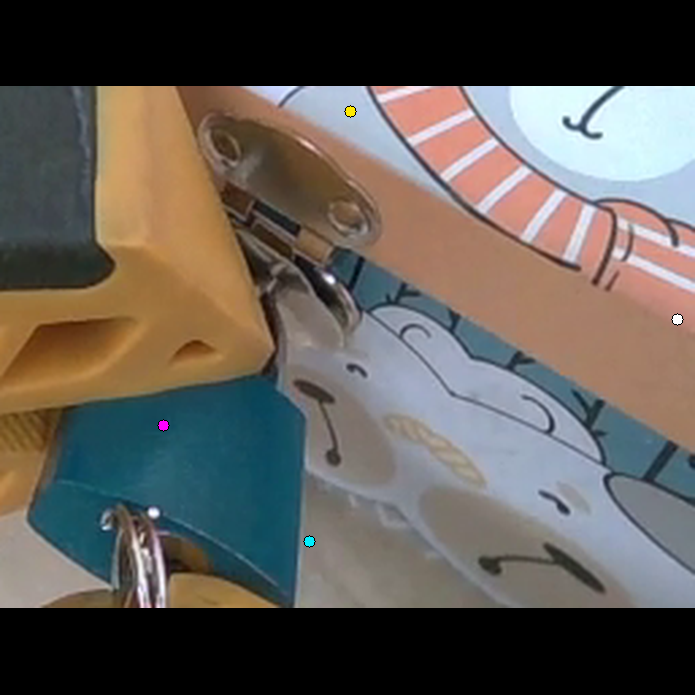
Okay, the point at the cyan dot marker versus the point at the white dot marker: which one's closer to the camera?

The point at the white dot marker.

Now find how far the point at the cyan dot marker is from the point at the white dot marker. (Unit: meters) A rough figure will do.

Approx. 0.10 m.

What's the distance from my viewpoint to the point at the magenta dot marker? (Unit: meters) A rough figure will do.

Approx. 0.10 m.

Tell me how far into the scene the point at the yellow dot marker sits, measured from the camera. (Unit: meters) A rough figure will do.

Approx. 0.10 m.

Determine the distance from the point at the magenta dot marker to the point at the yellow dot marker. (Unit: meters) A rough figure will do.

Approx. 0.04 m.

